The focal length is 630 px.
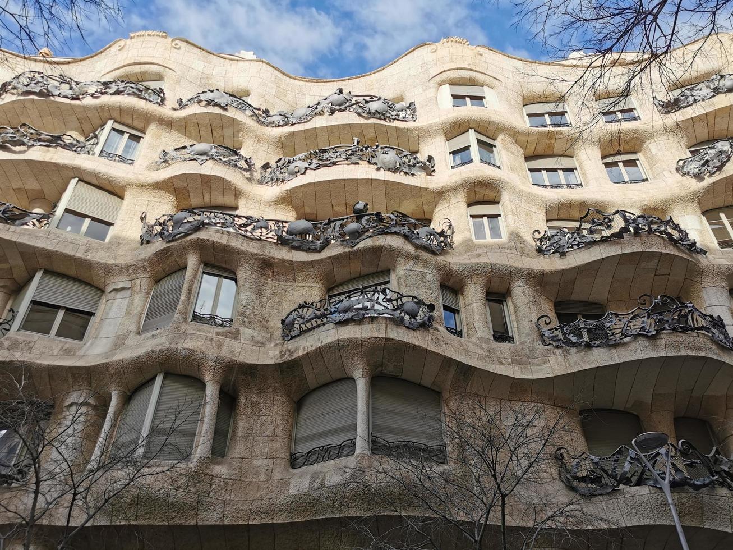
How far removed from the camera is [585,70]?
25.0 ft

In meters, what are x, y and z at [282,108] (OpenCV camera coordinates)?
(-2.80, -5.53, 21.05)

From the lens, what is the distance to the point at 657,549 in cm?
1067

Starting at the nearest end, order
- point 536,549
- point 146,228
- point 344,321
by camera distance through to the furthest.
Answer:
point 536,549 < point 344,321 < point 146,228

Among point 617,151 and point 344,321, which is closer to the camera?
point 344,321

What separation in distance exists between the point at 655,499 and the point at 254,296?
8.68 metres

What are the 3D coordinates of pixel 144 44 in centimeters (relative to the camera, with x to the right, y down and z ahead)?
(-752, -782, 2144)

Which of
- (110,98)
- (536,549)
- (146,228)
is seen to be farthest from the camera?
(110,98)

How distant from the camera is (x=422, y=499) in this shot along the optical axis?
9180 millimetres

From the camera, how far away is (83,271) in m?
14.4

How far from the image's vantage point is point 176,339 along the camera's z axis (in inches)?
485

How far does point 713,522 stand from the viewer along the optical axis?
33.8 feet

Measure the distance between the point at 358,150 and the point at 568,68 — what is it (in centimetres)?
869

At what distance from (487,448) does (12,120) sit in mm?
16234

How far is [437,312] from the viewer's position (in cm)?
1357

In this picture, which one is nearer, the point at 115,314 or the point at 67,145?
the point at 115,314

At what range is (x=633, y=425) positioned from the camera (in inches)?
514

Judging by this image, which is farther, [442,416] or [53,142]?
[53,142]

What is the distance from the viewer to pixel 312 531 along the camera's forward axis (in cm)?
1048

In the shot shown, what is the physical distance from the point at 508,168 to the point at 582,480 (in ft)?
30.9

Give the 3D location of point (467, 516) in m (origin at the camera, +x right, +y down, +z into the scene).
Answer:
(1.63, 3.90, 10.22)

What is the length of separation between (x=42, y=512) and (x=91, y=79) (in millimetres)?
16407

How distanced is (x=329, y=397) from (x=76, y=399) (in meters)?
4.90
